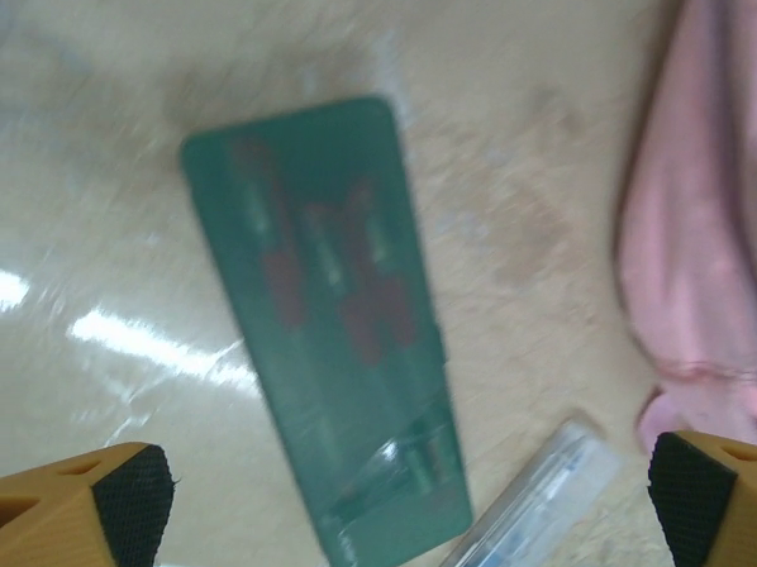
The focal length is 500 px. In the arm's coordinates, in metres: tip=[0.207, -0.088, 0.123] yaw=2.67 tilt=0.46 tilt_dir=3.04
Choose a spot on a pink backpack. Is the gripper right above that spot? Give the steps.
Pink backpack: pixel (715, 222)
Spot straight below the gripper: (299, 310)
Gap right in the picture ~ 0.175 m
Gap up in the picture ~ 0.023 m
Picture right, in the arm's axes = (cos(yaw), sin(yaw)) = (cos(2.67), sin(2.67)) = (-0.891, 0.454)
Picture up, in the arm's axes = (-sin(yaw), cos(yaw)) = (-0.454, -0.891)
Move = gap right * picture right + gap up * picture up = 0.175 * (-0.891, 0.454) + 0.023 * (-0.454, -0.891) = (-0.166, 0.059) m
New position = tip + move = (0.207, -0.088) + (-0.166, 0.059) = (0.041, -0.029) m
Length of the move = sqrt((-0.166)**2 + 0.059**2) = 0.176 m
Lined up (within 0.02 m)? 0.176 >= 0.02, so no
